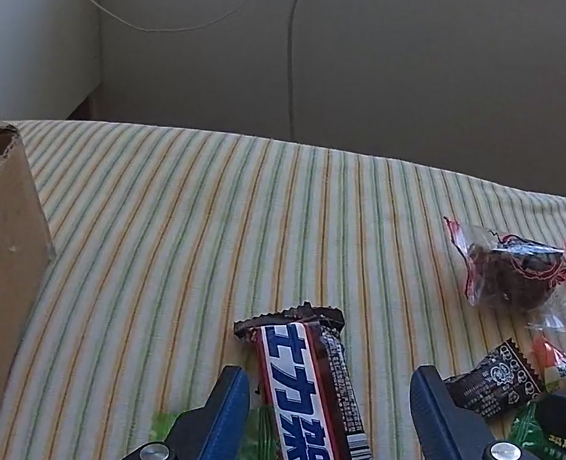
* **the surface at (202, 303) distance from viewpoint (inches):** 6.2
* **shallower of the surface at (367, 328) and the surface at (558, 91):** surface at (367, 328)
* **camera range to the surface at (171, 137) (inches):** 9.4
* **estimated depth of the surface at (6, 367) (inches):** 4.7
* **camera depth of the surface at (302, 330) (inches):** 5.2
